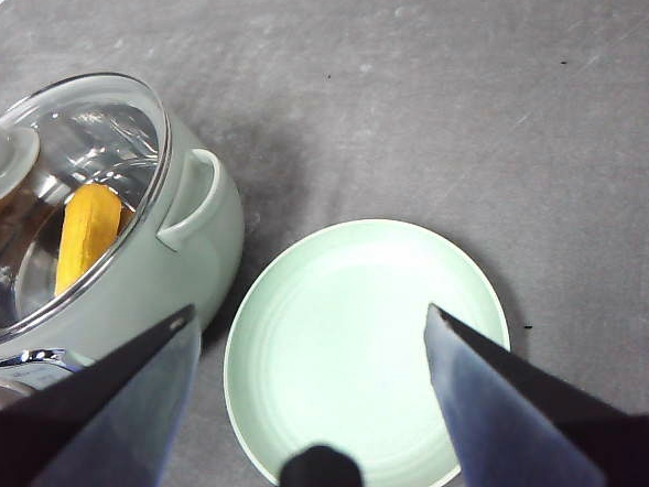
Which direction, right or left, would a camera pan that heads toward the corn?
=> left
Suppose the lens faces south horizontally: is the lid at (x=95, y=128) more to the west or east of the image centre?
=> east
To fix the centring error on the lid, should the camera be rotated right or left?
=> left
